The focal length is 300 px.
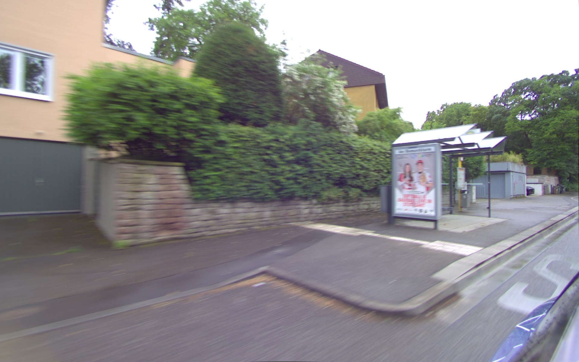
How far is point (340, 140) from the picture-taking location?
33.2 ft

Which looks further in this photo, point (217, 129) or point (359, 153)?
point (359, 153)

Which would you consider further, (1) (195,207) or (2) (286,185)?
(2) (286,185)

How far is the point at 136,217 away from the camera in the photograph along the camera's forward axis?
20.3 ft

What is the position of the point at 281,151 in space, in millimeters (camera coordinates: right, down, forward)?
(-115, -699, 8498)

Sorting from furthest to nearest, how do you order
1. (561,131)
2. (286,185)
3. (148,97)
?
1. (561,131)
2. (286,185)
3. (148,97)

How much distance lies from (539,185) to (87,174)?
4429 centimetres

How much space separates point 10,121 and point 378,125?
12647mm

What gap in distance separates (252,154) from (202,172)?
1.39m

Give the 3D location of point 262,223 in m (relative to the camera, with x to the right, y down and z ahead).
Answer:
(-0.64, 1.23, 8.31)

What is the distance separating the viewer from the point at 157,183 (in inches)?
255

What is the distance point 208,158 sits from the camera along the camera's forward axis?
23.5 feet

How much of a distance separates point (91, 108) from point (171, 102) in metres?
1.69

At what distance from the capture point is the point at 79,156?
386 inches

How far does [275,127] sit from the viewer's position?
8468 millimetres

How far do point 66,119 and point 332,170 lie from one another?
726 cm

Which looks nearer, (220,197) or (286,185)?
(220,197)

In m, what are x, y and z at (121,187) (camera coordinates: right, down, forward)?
(-3.31, 0.18, 6.02)

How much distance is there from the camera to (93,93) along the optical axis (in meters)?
5.86

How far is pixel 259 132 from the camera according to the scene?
806cm

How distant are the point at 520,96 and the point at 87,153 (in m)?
54.6

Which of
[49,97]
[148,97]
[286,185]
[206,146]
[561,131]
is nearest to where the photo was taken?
[148,97]

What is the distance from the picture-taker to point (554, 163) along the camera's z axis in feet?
137
